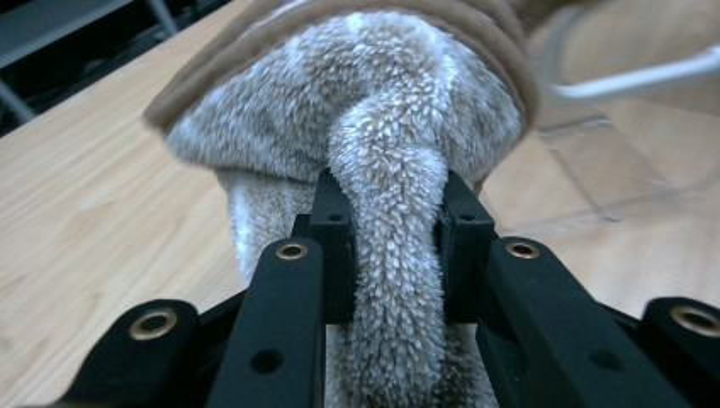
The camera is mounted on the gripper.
distance the point at (311, 277) and the point at (106, 232)
[centimeters] Round it. Spell it out. Answer: twenty-four centimetres
Order the point at (191, 118) and the point at (106, 232) by distance to the camera: which is closest? Answer: the point at (191, 118)
How far away from the viewer does the point at (364, 187) sit (centimeters)? Round it. Spell it out. Answer: nine centimetres
Compare the depth of the point at (311, 277) and the point at (462, 136); which is closer to the camera? Answer: the point at (311, 277)
